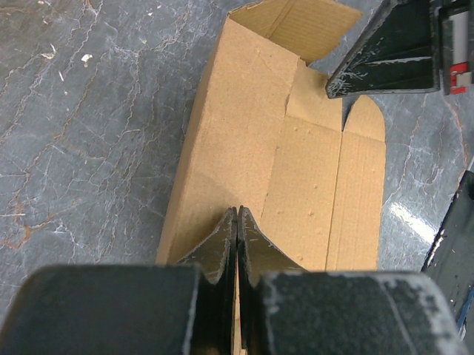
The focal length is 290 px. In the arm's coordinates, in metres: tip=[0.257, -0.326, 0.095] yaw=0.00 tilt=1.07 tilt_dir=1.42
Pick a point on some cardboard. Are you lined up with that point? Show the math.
Cardboard: pixel (267, 148)
Where the gripper would land if lowered vertically: (210, 221)
Error right in the picture ≈ 0.019 m
Error up in the picture ≈ 0.038 m
Picture right, in the arm's axes = (cos(yaw), sin(yaw)) = (cos(0.00), sin(0.00)) = (1.000, 0.000)
Picture up, in the arm's axes = (-sin(yaw), cos(yaw)) = (0.000, 1.000)
Move = error right · picture right + error up · picture up = 0.019 · (1.000, 0.000) + 0.038 · (0.000, 1.000) = (0.019, 0.038) m
New position = tip + move = (0.257, -0.326) + (0.019, 0.038) = (0.276, -0.288) m
Distance to move = √(0.019² + 0.038²) = 0.042 m
Lined up (within 0.02 m)? 0.042 ≥ 0.02, so no
